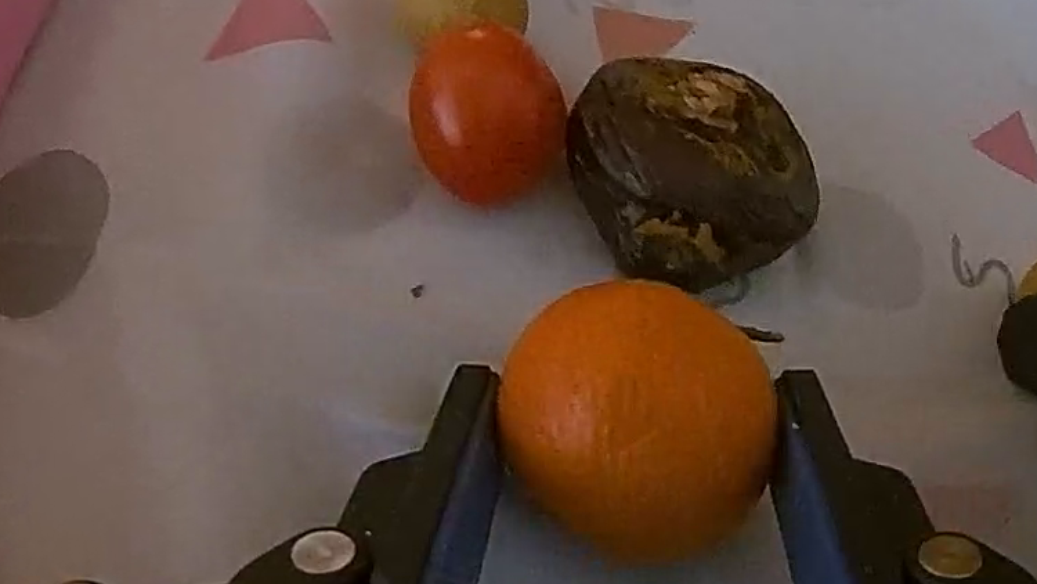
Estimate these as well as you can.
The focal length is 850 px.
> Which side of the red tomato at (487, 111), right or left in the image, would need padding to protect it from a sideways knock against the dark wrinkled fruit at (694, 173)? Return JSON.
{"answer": "right"}
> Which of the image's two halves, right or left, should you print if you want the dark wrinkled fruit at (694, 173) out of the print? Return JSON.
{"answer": "left"}
